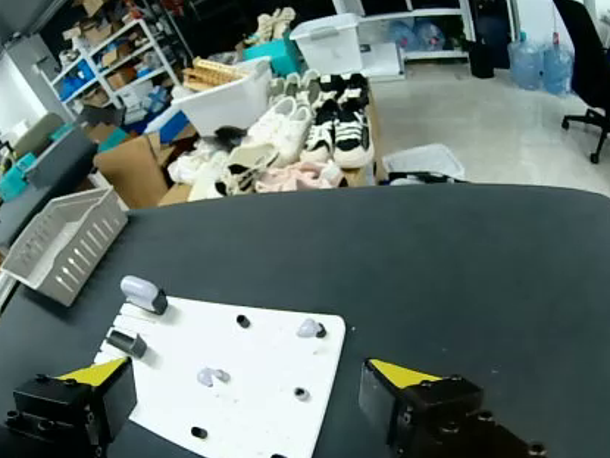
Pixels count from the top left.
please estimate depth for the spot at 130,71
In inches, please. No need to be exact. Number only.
124
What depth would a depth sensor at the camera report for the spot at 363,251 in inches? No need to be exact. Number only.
13
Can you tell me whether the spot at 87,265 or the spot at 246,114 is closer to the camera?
spot at 87,265
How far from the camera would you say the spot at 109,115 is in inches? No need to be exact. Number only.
128
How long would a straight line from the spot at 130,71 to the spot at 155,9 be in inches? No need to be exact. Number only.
39
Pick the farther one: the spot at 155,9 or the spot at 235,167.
spot at 155,9
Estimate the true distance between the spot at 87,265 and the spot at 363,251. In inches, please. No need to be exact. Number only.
18
